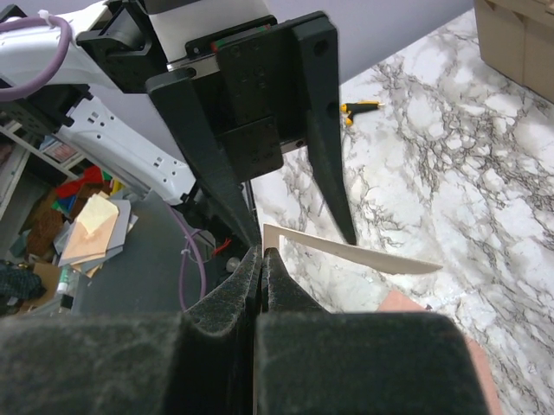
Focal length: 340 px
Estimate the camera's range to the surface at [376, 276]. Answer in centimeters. About 48.2 cm.
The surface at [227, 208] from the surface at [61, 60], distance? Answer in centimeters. About 24.8 cm.
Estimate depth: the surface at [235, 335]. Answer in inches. About 2.7 in.
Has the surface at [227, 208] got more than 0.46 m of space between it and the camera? No.
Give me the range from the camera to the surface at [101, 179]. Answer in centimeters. About 239.8 cm.
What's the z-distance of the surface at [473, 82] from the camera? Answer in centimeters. About 57.7 cm.
